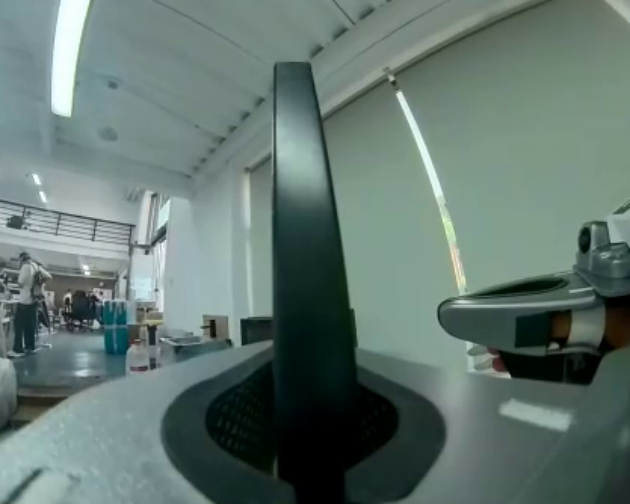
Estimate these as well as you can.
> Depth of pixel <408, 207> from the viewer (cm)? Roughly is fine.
approximately 131cm
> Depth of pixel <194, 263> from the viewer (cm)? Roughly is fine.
approximately 269cm
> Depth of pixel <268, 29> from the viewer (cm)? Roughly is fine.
approximately 119cm
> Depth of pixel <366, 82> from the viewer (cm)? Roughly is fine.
approximately 146cm
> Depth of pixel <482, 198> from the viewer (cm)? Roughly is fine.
approximately 105cm
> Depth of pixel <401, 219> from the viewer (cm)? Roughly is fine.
approximately 134cm
